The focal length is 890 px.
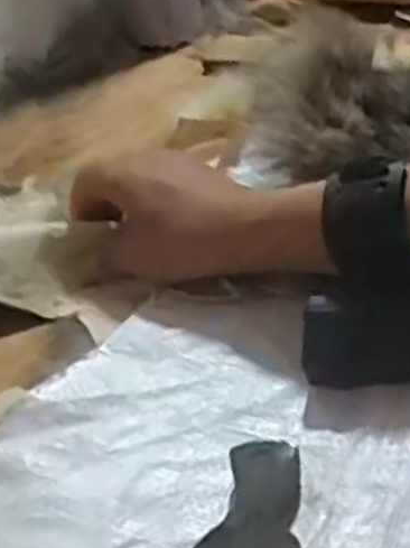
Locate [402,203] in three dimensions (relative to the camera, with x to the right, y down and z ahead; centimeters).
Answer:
(7.9, -2.8, 34.8)

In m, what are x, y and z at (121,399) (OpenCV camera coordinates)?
(-0.034, 0.052, 0.375)

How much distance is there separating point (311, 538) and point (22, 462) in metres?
0.114

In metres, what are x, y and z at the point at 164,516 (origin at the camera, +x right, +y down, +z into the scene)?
(-0.014, 0.088, 0.331)

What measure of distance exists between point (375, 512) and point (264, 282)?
0.415 feet

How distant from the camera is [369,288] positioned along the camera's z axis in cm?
35.2

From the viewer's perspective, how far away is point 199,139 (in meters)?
0.523

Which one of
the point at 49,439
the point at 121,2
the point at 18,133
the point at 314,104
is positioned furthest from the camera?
the point at 121,2

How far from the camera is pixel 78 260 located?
17.91 inches

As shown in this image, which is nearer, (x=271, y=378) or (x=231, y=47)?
(x=271, y=378)

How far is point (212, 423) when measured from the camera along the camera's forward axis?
364 mm

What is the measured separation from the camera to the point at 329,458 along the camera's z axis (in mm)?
340

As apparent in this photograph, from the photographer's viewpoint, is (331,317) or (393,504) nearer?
(393,504)

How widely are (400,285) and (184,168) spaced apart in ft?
0.440

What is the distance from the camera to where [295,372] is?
1.246ft

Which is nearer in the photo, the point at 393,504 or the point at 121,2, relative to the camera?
the point at 393,504

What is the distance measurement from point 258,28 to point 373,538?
491 millimetres

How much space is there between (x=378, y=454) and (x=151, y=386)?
0.101 meters

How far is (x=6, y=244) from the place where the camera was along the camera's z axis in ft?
1.482

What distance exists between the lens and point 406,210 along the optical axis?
1.143ft

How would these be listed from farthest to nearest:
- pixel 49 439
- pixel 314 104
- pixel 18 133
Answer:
1. pixel 18 133
2. pixel 314 104
3. pixel 49 439

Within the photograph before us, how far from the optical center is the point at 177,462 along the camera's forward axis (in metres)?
0.351

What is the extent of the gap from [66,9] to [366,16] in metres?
0.235
